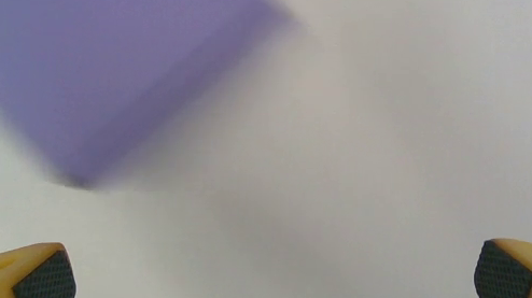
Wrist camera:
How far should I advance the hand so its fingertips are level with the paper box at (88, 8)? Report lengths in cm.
11.7 centimeters.
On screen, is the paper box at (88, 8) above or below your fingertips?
Above.
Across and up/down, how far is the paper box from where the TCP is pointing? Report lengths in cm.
8.3 centimeters to the left, 3.0 centimeters up.
